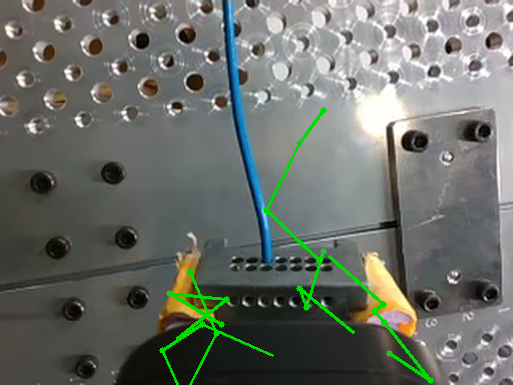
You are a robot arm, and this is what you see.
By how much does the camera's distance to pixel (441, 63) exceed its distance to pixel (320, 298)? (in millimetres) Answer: 120
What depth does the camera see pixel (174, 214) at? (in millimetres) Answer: 227
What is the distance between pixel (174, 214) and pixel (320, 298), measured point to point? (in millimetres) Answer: 133
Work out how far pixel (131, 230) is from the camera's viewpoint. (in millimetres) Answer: 225
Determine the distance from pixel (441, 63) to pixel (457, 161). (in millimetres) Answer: 46
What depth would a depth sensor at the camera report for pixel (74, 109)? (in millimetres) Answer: 216
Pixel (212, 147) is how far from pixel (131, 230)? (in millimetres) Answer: 54
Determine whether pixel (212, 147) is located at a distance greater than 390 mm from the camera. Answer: nope
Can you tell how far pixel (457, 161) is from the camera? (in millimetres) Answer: 229
